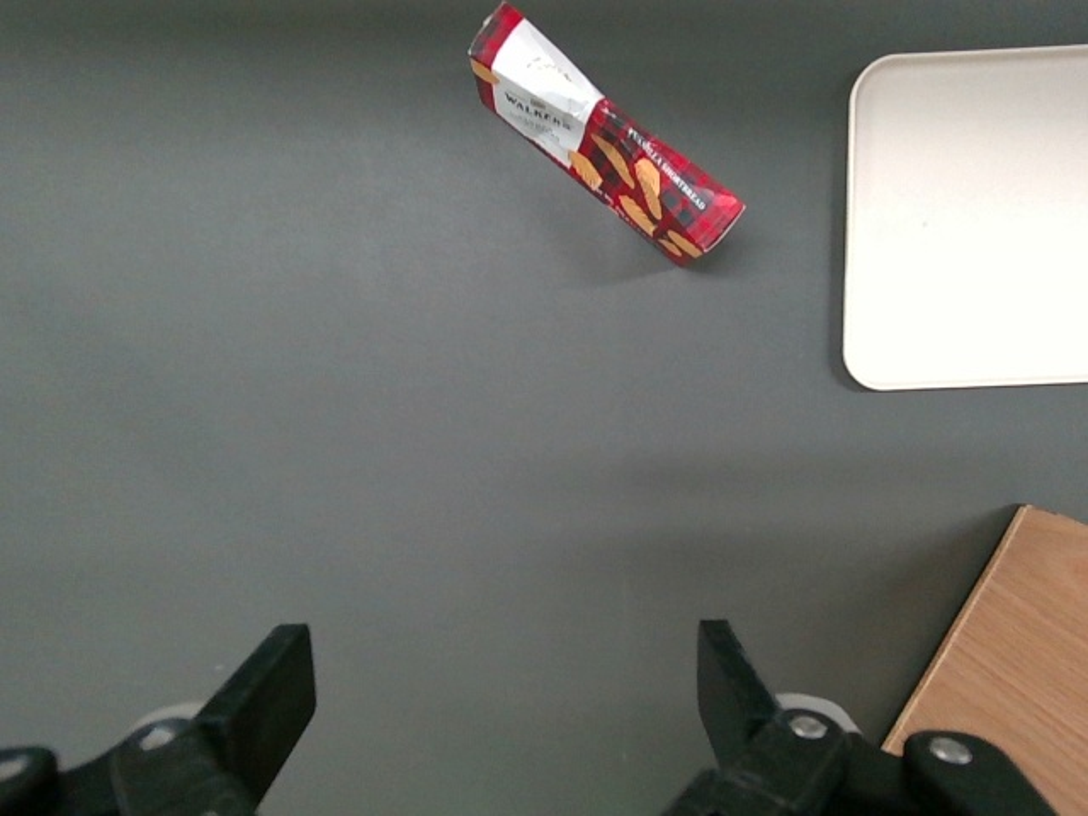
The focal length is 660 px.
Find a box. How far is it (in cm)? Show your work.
Location: (604, 135)
Edges: (477, 36), (717, 242)
Size in pixels = √((717 - 477)² + (242 - 36)²) = 316 px
Real size ≈ 21.4 cm
Distance from the camera = focal length · real size / size in pixels = 660 · 21.4 / 316 = 44.7 cm
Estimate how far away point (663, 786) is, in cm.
62.0
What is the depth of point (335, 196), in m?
0.546
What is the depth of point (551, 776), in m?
0.620
